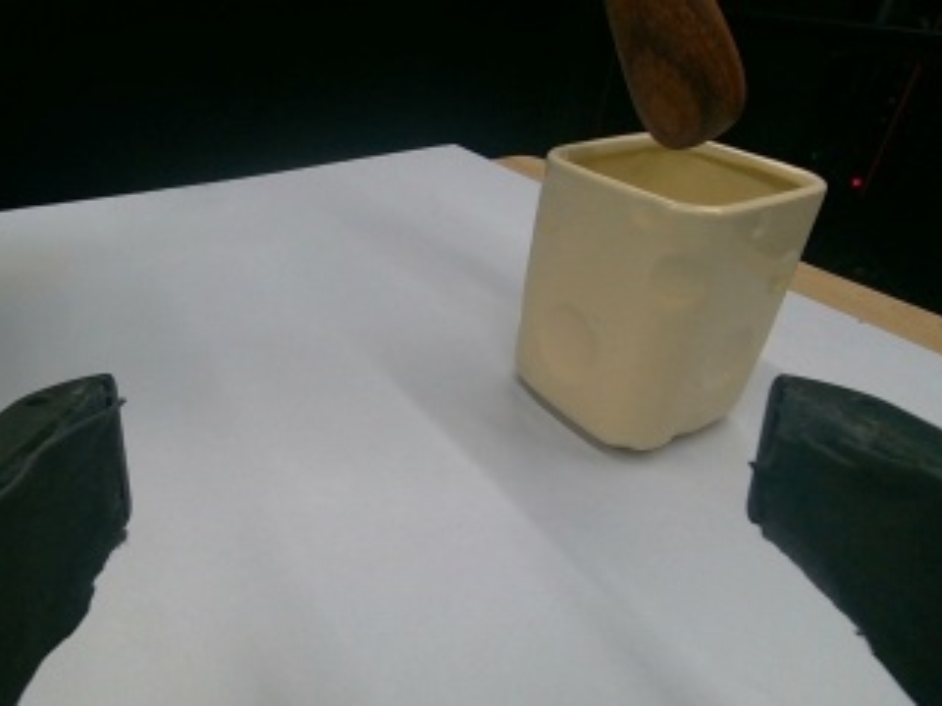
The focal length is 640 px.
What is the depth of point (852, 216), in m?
1.739
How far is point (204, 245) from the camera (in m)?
0.430
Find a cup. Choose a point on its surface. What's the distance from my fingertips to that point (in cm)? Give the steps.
Where the fingertips would meet: pixel (432, 389), depth ≈ 11.2 cm
Cup: pixel (669, 227), depth ≈ 20.9 cm
Ahead = object depth - fingertip depth = 20.9 - 11.2 = 9.7 cm
Right of the fingertips ≈ 8.6 cm
Down from the fingertips ≈ -4.7 cm
Straight-line distance = √(ahead² + right² + down²) = √(9.7² + 8.6² + (-4.7)²) = 13.8 cm
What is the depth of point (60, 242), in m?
0.429
